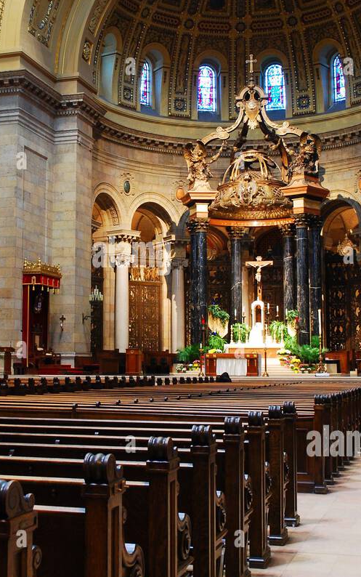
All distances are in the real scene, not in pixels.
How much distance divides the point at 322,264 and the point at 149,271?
6872 millimetres

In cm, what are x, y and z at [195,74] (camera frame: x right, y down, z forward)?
(57, -858, 3258)

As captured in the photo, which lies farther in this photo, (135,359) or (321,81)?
(321,81)

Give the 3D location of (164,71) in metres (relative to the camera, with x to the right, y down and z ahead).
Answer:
(-0.64, -8.55, 31.94)

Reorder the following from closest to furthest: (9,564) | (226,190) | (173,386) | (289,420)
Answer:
(9,564), (289,420), (173,386), (226,190)

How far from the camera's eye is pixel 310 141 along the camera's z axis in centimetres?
2689

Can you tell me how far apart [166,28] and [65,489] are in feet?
99.3

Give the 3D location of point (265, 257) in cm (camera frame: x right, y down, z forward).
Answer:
(348, -127, 3356)

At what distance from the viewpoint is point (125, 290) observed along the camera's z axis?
1194 inches

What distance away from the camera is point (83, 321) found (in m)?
24.7

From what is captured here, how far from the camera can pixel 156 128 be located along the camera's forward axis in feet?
103

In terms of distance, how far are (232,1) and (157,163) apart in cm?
709

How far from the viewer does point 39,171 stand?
24.0m

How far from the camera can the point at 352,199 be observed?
99.5 feet

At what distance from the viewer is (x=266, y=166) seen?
92.0ft

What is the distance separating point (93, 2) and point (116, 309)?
1093 centimetres

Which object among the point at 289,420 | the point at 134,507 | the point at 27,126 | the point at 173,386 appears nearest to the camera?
the point at 134,507

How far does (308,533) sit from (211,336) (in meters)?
20.1

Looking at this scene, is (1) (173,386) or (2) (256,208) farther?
(2) (256,208)

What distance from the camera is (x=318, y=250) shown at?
90.3 ft

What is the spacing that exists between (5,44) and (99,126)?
521 centimetres

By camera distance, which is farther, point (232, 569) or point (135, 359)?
point (135, 359)

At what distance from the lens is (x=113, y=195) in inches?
1169
